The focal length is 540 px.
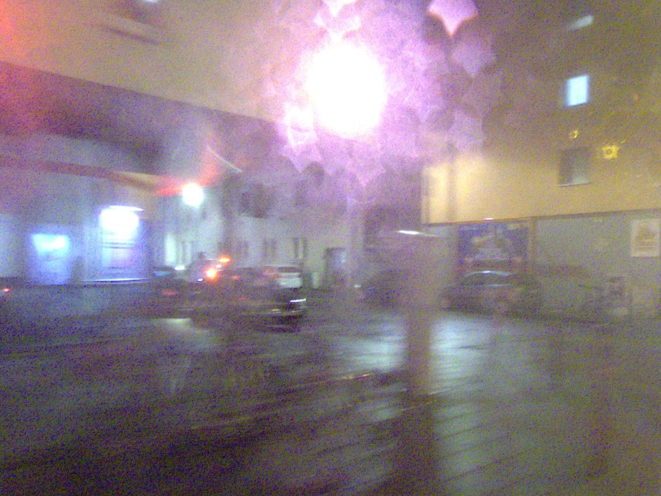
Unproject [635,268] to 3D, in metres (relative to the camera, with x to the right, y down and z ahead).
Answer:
(10.34, 0.68, 18.00)

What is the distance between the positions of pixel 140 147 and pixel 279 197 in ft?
96.2

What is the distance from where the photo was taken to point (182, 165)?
11581mm

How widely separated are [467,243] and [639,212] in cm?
717

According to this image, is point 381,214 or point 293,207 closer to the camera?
point 381,214

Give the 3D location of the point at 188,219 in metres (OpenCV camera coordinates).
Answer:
(-14.20, -2.70, 55.05)

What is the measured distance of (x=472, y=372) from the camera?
22.9 meters

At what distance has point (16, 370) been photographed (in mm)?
7172

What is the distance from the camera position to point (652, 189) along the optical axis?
17646 millimetres

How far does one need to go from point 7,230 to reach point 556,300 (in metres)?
18.3

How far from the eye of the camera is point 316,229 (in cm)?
3442

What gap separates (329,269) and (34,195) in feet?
86.5

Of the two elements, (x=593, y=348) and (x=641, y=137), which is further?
(x=641, y=137)

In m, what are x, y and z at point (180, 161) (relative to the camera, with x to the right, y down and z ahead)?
(-3.02, -1.67, 11.09)

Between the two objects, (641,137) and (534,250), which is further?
(534,250)

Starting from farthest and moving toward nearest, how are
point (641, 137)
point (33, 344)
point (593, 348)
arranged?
point (641, 137) > point (593, 348) > point (33, 344)

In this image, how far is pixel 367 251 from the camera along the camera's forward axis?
32244 millimetres

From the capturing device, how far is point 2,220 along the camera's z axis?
288 inches

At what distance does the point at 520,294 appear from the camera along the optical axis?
17471 mm

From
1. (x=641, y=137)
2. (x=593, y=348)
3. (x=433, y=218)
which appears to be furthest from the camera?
(x=433, y=218)

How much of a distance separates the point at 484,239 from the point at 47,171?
1846 cm

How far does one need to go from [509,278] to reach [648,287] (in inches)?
176

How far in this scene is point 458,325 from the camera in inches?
543
